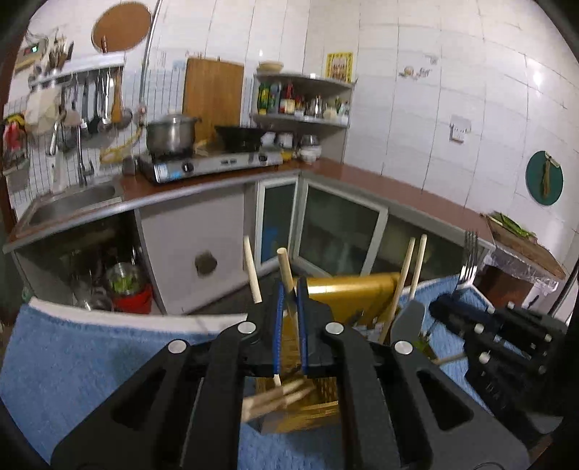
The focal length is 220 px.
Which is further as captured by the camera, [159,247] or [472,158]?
[472,158]

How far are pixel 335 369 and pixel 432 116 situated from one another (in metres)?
1.604

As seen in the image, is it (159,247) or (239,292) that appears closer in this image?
(159,247)

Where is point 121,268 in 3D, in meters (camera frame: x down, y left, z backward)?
(0.191, 0.840, -0.878)

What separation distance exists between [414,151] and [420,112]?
0.924 ft

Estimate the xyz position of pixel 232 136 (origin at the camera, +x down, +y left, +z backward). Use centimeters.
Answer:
(-50.8, 30.5, -110.4)

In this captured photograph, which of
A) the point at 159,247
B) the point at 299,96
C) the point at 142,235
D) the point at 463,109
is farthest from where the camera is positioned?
the point at 299,96

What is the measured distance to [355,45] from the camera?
1.248 metres

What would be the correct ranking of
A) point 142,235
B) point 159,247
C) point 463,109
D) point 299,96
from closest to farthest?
1. point 142,235
2. point 159,247
3. point 463,109
4. point 299,96

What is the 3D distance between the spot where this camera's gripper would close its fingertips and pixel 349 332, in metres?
0.059

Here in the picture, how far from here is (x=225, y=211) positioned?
42.16 inches

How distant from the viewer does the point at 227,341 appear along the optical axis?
71 mm

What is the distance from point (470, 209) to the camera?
1.103 metres

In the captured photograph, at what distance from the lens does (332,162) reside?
1.649 m

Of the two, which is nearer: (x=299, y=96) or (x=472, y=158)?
(x=472, y=158)

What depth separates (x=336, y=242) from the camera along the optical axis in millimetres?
1294

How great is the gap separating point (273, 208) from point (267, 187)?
15.3cm

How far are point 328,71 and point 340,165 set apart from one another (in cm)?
84.3

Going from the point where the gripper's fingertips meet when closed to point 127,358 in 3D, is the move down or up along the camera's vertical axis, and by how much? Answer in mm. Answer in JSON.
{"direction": "down", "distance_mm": 139}

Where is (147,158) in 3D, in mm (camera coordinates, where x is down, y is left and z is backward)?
(-345, 675, -871)

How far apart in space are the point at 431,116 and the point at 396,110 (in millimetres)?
259

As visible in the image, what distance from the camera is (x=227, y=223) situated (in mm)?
1122

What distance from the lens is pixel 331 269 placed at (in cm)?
136.3

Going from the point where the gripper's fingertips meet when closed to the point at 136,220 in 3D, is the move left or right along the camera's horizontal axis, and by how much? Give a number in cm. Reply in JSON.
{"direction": "left", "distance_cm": 56.8}

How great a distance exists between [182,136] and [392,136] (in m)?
1.322

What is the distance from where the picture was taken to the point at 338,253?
1.301 m

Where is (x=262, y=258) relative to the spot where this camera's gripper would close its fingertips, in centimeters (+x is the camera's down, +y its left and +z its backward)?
(13.4, 16.3, -121.6)
